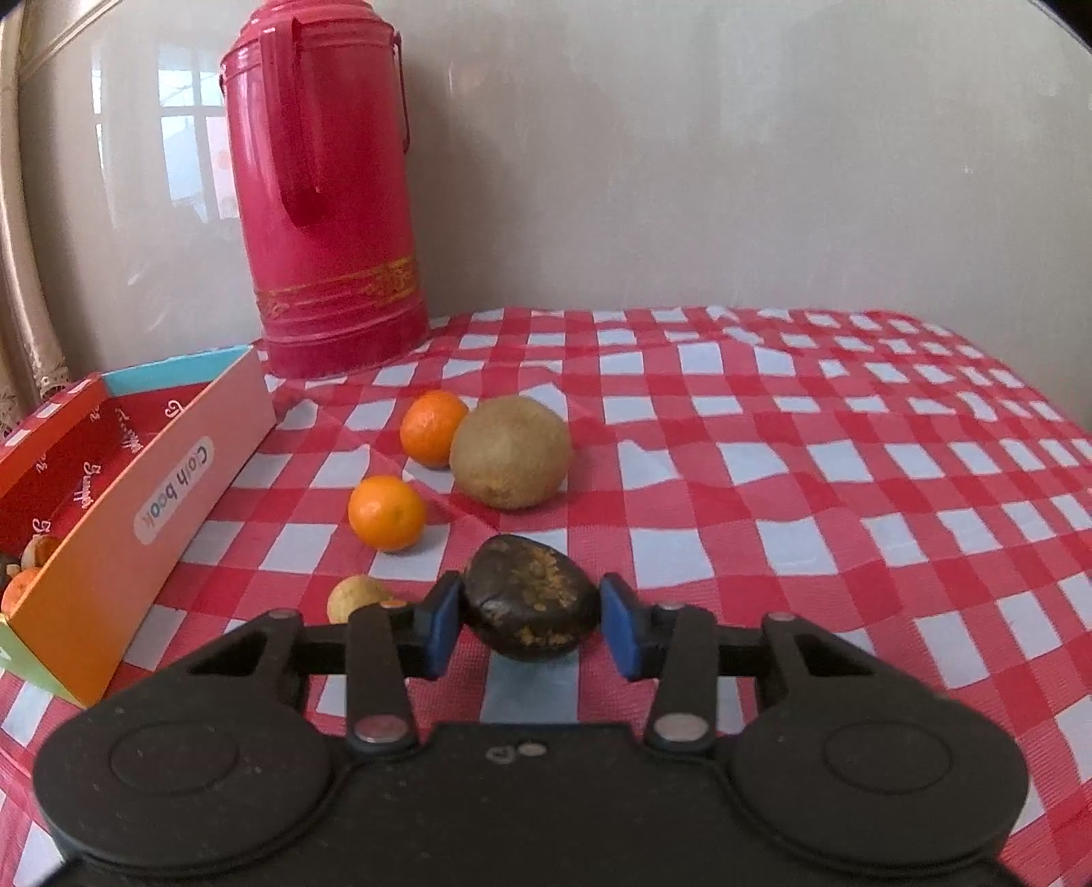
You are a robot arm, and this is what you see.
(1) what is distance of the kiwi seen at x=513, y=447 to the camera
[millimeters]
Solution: About 206mm
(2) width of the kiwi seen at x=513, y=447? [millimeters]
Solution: About 50mm
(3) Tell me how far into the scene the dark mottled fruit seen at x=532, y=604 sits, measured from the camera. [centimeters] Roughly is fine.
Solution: About 12cm
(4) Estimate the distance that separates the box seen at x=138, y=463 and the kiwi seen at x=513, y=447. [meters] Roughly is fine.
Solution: About 0.17m
